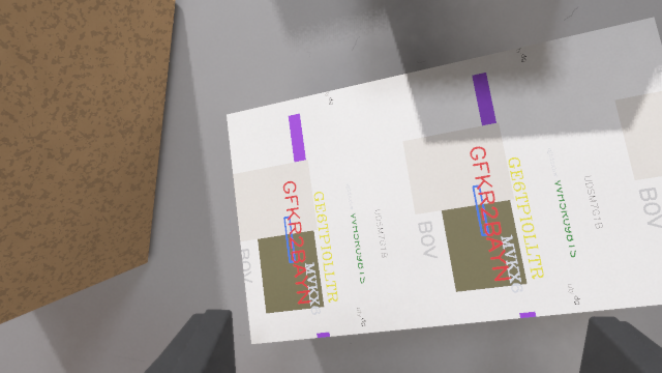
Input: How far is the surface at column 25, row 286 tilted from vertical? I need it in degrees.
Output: 28
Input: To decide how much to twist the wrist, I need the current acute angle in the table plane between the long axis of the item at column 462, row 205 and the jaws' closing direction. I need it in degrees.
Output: 14
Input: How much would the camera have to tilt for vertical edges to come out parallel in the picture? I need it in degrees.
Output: 63
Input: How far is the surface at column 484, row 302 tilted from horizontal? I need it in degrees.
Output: 32
